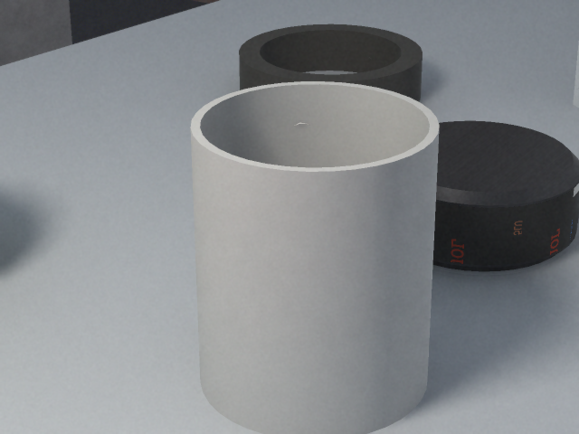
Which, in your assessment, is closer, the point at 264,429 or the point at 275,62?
the point at 264,429

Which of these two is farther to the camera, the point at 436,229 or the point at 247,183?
the point at 436,229

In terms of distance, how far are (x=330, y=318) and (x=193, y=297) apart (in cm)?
11.7

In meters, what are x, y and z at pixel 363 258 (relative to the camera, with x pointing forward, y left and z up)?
(0.404, -0.022, -0.012)

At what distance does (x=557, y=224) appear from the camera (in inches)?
21.01

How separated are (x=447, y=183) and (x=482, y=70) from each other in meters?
0.246

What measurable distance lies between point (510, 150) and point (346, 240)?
0.586 ft

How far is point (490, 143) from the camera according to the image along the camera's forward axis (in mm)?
566

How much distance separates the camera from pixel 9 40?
89.64 inches

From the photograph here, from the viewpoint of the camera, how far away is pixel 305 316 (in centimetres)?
41.0

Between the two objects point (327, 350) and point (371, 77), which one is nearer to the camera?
point (327, 350)

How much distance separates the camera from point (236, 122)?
17.81 inches

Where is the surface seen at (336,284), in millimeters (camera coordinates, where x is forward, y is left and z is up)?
(406, -14, -20)

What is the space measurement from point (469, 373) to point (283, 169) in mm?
120

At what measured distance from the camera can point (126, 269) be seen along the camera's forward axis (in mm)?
538

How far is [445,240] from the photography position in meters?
0.528

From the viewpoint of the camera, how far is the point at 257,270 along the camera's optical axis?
408mm

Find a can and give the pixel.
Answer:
(502, 196)
